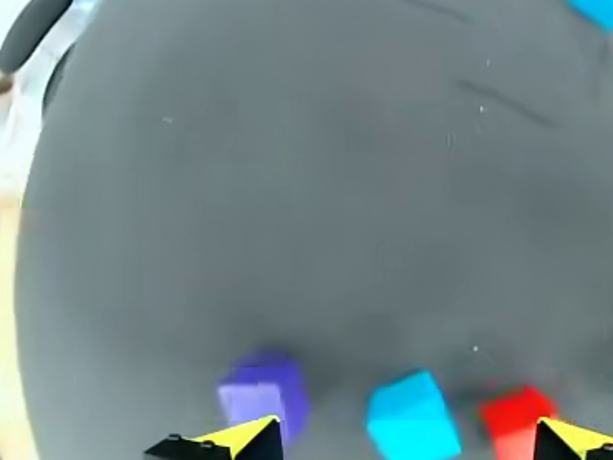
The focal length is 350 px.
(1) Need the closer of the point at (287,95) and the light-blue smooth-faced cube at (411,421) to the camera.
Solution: the light-blue smooth-faced cube at (411,421)
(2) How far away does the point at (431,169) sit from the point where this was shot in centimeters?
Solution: 13.9 cm
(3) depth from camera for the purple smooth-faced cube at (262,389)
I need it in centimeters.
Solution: 13.1 cm
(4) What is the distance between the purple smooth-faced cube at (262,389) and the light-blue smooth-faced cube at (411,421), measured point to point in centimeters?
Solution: 6.1 cm
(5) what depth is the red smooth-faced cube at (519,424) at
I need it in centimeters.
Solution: 10.7 cm
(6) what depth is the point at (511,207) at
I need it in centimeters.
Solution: 13.0 cm
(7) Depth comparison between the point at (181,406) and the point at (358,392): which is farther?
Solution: the point at (181,406)
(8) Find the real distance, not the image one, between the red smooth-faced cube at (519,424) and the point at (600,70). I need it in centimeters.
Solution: 17.9 cm
